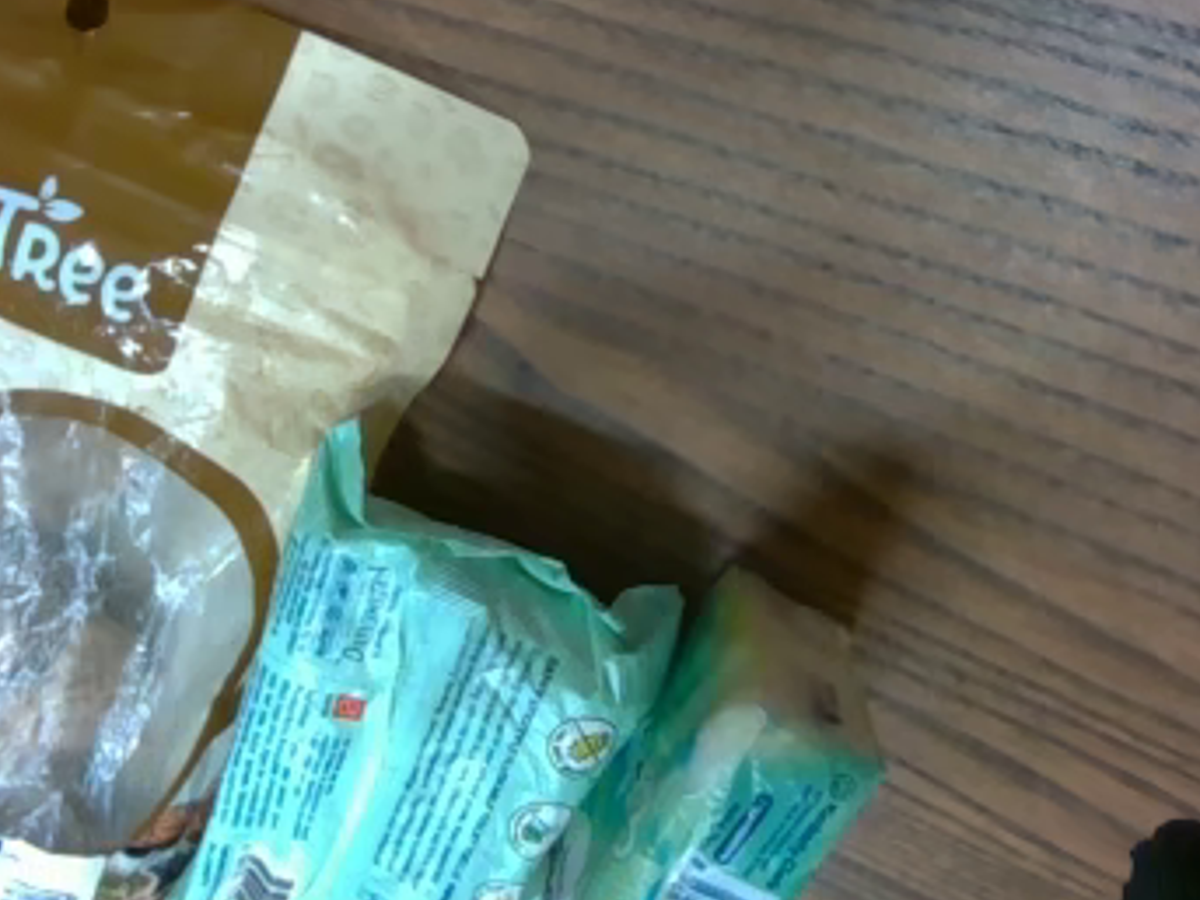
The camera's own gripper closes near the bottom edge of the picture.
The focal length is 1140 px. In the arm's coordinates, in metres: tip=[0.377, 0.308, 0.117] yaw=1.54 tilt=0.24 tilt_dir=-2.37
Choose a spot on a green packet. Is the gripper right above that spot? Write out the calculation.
Green packet: pixel (453, 688)
Going straight down, the gripper lands at: (704, 479)
Gap right in the image ≈ -0.040 m
Gap up in the image ≈ -0.032 m
Image right, in the arm's axes = (cos(yaw), sin(yaw)) = (cos(1.54), sin(1.54)) = (0.031, 1.000)
Image up, in the arm's axes = (-sin(yaw), cos(yaw)) = (-1.000, 0.031)
Move = gap right × image right + gap up × image up = -0.040 × (0.031, 1.000) + (-0.032) × (-1.000, 0.031) = (0.031, -0.041) m
New position = tip + move = (0.377, 0.308) + (0.031, -0.041) = (0.408, 0.267) m
Length of the move = √(0.031² + (-0.041)²) = 0.051 m
Lined up (within 0.02 m)? 0.051 ≥ 0.02, so no
